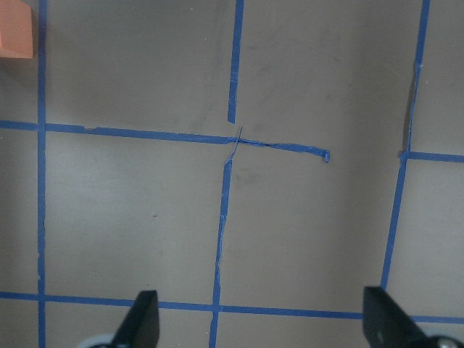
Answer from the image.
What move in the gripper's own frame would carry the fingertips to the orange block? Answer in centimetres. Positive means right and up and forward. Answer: -26.4, 22.0, 24.4
